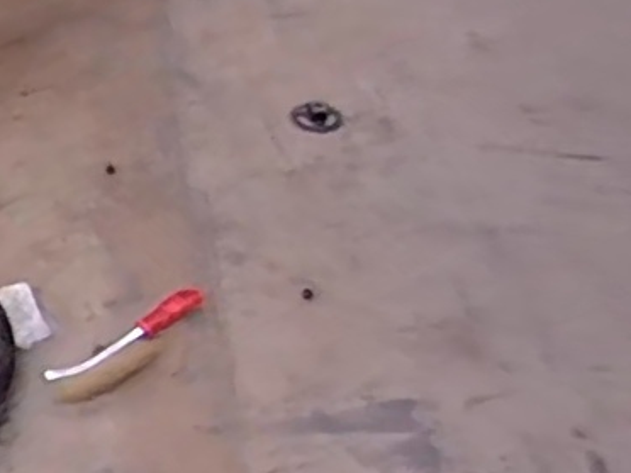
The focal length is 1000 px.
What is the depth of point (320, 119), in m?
1.602
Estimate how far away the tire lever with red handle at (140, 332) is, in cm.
121.2
